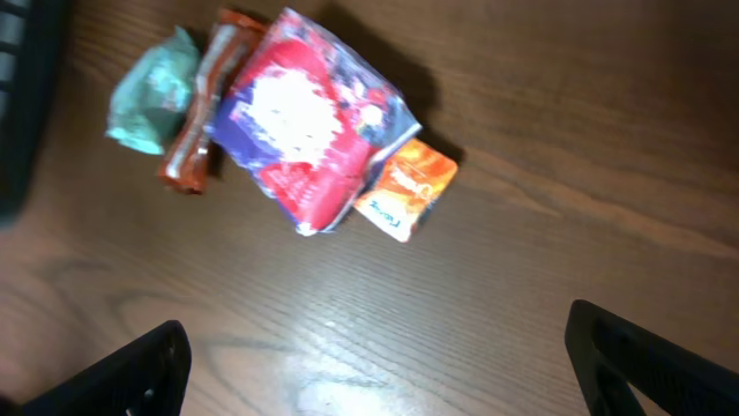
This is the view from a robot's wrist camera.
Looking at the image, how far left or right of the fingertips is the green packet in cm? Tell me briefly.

For the green packet: 19.3 cm to the left.

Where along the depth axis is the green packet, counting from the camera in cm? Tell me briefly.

I'd say 33.3 cm.

